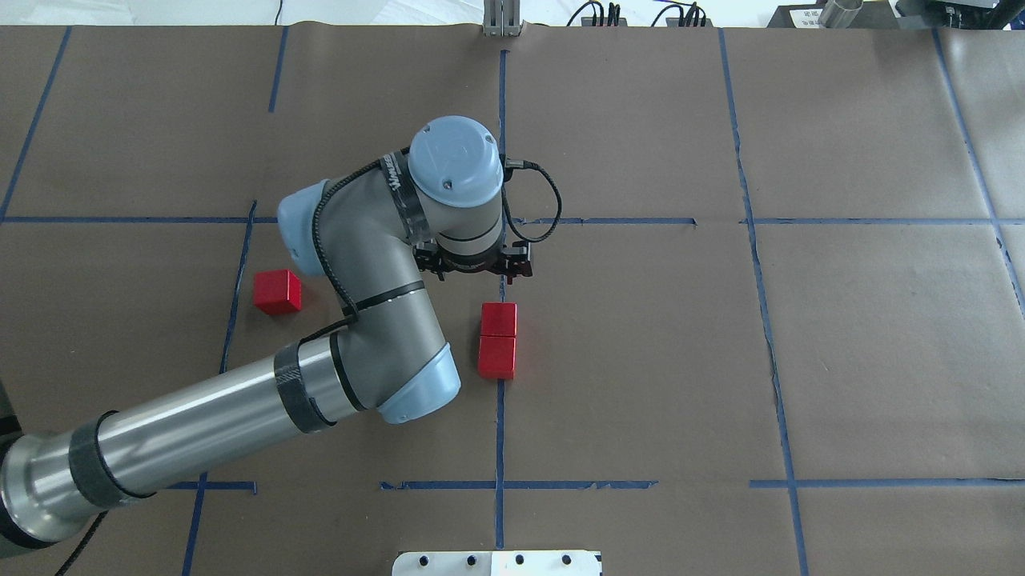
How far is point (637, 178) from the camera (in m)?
0.93
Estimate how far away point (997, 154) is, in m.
0.94
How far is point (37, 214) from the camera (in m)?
0.89
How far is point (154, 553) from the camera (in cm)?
71.6
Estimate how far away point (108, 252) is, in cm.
86.6
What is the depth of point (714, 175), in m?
0.93
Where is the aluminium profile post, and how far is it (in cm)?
(501, 18), 99.3 cm
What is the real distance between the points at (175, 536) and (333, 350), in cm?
47.4
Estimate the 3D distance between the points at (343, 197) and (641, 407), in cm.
51.9
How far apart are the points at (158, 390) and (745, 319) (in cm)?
86.1
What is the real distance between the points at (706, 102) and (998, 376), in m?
0.61
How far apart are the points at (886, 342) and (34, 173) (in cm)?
137.2
